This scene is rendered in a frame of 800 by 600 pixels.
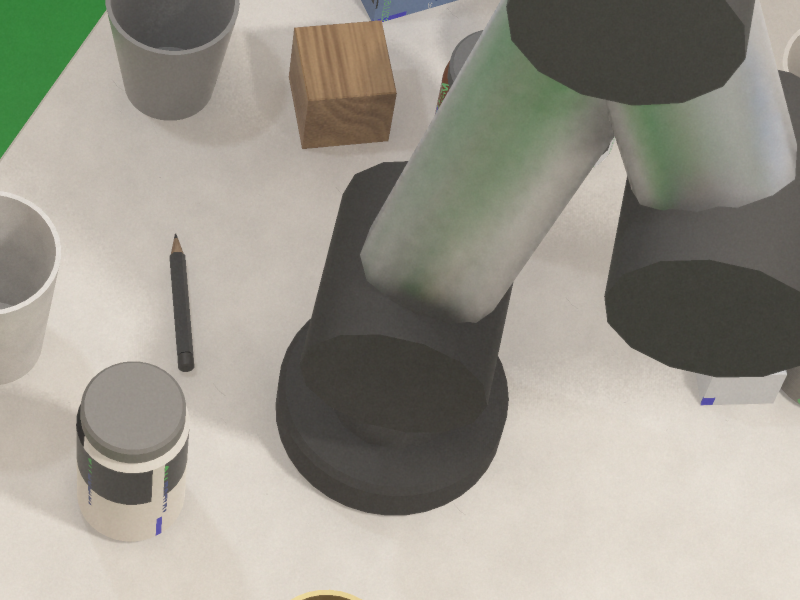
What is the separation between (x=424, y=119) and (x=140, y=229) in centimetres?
20.3

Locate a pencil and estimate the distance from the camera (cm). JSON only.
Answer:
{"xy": [181, 307], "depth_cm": 162.1}

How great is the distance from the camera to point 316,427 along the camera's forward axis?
156.1 cm

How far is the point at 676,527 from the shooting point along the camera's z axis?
159.1 centimetres

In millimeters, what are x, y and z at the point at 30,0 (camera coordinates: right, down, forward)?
(-347, -281, 2480)

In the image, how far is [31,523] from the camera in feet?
5.084

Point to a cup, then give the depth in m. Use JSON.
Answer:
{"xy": [165, 72], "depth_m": 1.636}

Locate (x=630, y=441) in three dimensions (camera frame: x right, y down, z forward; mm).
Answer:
(141, 87, 1617)

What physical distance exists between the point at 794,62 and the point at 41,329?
51.7 centimetres

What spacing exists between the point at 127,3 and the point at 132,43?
2.42 inches

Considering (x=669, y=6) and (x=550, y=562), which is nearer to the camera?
(x=669, y=6)

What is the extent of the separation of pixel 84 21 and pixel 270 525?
101.5 cm

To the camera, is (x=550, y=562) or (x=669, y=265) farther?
(x=550, y=562)

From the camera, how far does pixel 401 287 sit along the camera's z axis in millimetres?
1409

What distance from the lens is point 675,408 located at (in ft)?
5.352

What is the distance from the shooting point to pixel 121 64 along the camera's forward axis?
1.664m

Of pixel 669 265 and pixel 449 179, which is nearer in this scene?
pixel 669 265

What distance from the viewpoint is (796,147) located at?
49.37 inches

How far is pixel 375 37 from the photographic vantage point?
167.9 centimetres
